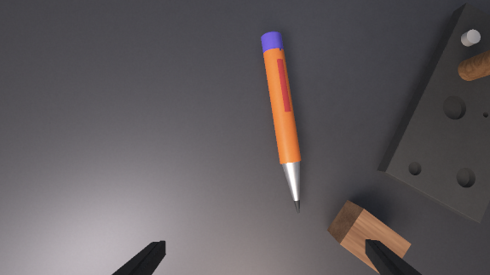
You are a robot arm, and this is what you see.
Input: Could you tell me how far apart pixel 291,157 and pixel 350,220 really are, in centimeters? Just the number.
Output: 6.3
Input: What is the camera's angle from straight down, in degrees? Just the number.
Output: 3
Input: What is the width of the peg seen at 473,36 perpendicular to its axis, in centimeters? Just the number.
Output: 1.2
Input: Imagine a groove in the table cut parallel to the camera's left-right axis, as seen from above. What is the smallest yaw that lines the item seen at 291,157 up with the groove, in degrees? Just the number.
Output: 82
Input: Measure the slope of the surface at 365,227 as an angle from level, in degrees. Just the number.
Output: 0
